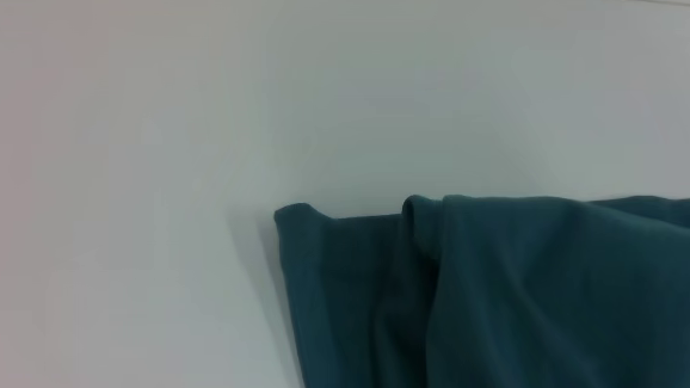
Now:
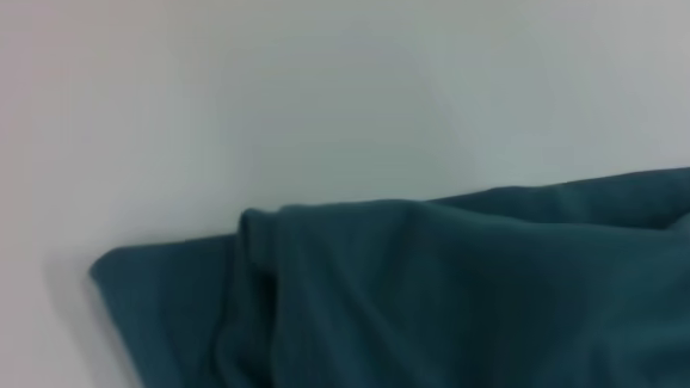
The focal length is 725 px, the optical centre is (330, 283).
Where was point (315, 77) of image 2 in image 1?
[466, 80]
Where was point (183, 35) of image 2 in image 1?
[348, 35]
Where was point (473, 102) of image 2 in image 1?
[614, 113]
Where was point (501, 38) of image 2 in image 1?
[640, 56]
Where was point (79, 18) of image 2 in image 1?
[258, 15]
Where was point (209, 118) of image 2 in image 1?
[371, 112]
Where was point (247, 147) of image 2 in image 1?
[405, 140]
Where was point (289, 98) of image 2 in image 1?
[442, 98]
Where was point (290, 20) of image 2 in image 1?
[443, 27]
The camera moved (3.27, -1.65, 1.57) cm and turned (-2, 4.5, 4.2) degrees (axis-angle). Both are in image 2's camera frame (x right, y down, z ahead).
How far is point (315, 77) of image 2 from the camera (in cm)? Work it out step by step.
Same point in image 1: (466, 80)
Lens distortion: small
Without the rotation = (466, 80) rotated by (2, -4.5, -4.2) degrees = (393, 47)
Parallax in x = 393 - 315 = 78 px
Pixels from centre = 393 - 330 = 63 px
Depth = (focal length × move right - pixels from centre × move ahead) / parallax = (725 × 3.27 - 63 × 1.57) / 78 = (2370.75 - 98.91) / 78 = 2271.84 / 78 = 29.1 cm
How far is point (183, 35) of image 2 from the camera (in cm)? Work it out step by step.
Same point in image 1: (348, 35)
Lens distortion: small
Without the rotation = (348, 35) rotated by (2, -4.5, -4.2) degrees = (271, 7)
Parallax in x = 271 - 183 = 88 px
Pixels from centre = 271 - 330 = -59 px
Depth = (focal length × move right - pixels from centre × move ahead) / parallax = (725 × 3.27 - (-59) × 1.57) / 88 = (2370.75 - (-92.63)) / 88 = 2463.38 / 88 = 28.0 cm
